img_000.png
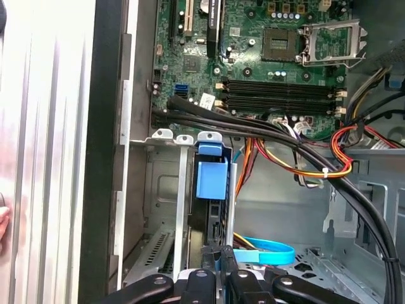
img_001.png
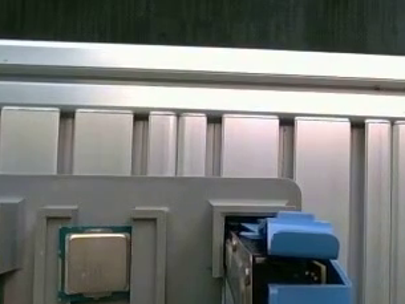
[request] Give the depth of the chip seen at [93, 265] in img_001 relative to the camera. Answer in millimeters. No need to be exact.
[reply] 263 millimetres
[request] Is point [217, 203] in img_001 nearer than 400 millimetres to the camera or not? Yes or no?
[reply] yes
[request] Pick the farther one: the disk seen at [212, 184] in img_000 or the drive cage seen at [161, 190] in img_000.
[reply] the drive cage
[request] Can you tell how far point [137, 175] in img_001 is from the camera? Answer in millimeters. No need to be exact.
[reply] 286 millimetres
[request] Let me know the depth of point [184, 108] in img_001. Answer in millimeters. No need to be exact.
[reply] 288 millimetres
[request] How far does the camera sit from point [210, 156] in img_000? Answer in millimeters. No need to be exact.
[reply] 184 millimetres
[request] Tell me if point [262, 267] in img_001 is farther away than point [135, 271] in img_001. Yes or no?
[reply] no
